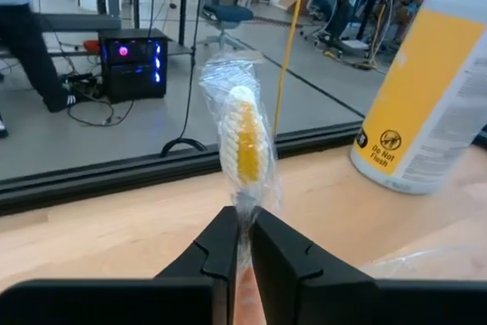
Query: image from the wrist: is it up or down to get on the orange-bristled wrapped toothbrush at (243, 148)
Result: up
